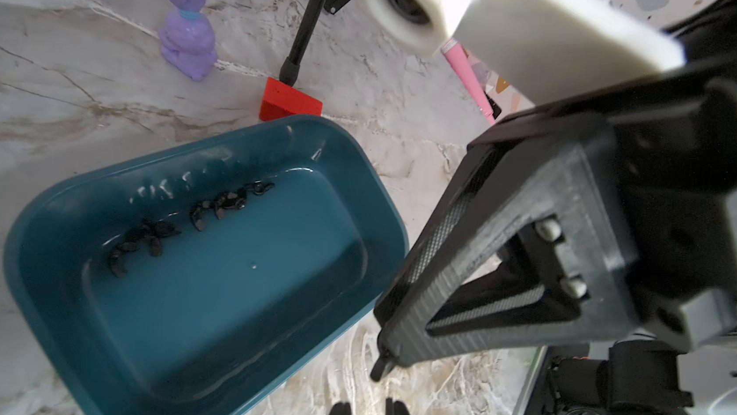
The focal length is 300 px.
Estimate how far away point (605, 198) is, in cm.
7.9
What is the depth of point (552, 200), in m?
0.079
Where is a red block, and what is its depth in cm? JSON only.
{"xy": [289, 101], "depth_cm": 29.2}
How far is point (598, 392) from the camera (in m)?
0.347
